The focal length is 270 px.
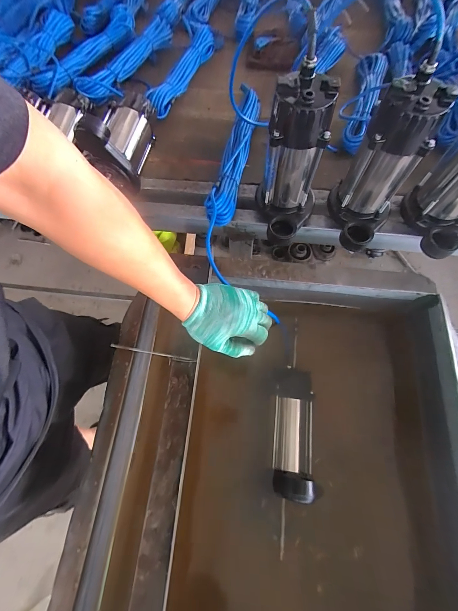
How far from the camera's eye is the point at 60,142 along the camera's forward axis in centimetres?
22.2

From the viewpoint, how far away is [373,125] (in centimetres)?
39.3

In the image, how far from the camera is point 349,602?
0.473m

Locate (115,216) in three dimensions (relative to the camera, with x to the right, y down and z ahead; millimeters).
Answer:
(-112, -88, 265)

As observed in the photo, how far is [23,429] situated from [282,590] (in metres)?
0.529

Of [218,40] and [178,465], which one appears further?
[218,40]

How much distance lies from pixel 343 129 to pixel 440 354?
0.516m

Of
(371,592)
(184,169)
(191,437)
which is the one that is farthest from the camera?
(191,437)

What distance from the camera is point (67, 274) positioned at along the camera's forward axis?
1.560m

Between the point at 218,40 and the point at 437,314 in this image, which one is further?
the point at 218,40

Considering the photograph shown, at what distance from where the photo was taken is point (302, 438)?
53.3cm

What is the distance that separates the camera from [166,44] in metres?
0.807

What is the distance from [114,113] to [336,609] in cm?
106.9

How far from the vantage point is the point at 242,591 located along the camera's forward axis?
510mm

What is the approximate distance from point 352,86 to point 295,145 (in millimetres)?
487

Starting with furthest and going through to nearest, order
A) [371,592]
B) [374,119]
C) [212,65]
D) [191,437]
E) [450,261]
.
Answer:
1. [450,261]
2. [212,65]
3. [191,437]
4. [371,592]
5. [374,119]

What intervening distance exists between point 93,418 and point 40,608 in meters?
0.596

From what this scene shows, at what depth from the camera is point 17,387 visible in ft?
1.171

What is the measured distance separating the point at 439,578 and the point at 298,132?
2.298 ft

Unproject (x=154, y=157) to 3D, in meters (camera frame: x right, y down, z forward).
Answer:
(-0.181, -0.358, 0.648)

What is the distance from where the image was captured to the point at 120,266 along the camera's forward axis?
12.34 inches

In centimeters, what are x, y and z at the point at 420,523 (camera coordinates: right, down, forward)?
(31.8, 36.1, 45.7)

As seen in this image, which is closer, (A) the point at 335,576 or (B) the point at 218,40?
(A) the point at 335,576
